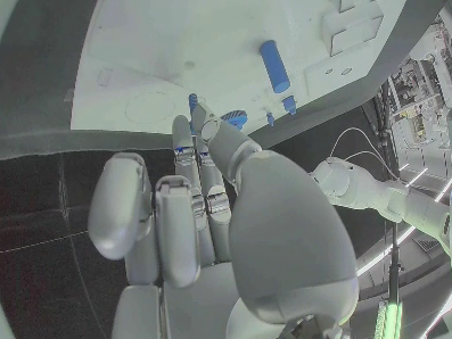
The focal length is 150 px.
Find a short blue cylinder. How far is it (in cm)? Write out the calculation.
Position in the image: (277, 74)
Edge pixels: (265, 41), (283, 90)
Size in the image = sqrt((283 - 265)^2 + (90 - 41)^2) = 52 px
Physical size ≈ 4.5 cm
Distance = focal length * physical size / size in the image = 150 * 4.5 / 52 = 13.0 cm
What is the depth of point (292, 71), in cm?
19.6
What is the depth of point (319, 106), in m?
0.425
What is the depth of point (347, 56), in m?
0.180
